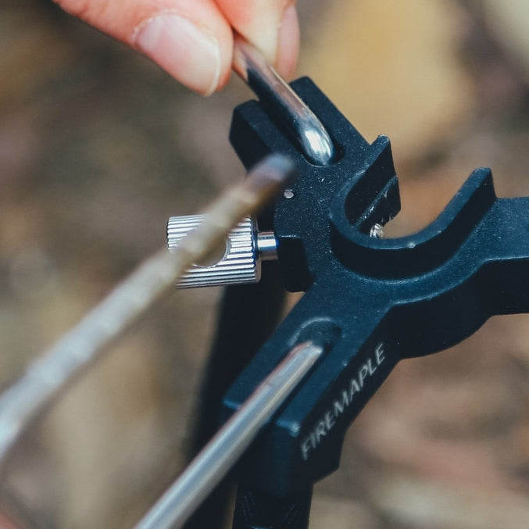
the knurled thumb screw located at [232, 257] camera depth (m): 0.214
